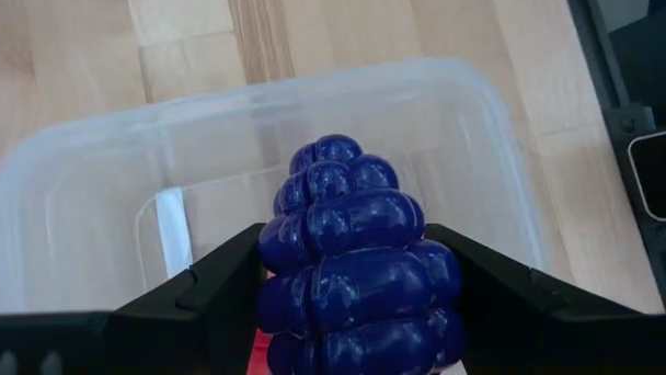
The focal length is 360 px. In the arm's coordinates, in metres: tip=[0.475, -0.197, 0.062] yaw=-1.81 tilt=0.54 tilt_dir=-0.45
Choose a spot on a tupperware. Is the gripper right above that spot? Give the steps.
Tupperware: at (95, 189)
Spot straight below the gripper: (351, 242)
Offset right in the image ≈ -0.104 m
Offset up in the image ≈ 0.024 m
Image right, in the arm's axes = (cos(yaw), sin(yaw)) = (cos(-1.81), sin(-1.81)) = (-0.237, -0.972)
Image up, in the arm's axes = (-sin(yaw), cos(yaw)) = (0.972, -0.237)
Move = offset right · image right + offset up · image up = -0.104 · (-0.237, -0.972) + 0.024 · (0.972, -0.237) = (0.048, 0.095) m
New position = tip + move = (0.475, -0.197) + (0.048, 0.095) = (0.523, -0.102) m
Distance to move = √(0.048² + 0.095²) = 0.106 m
Lined up (within 0.02 m)? 0.106 ≥ 0.02, so no
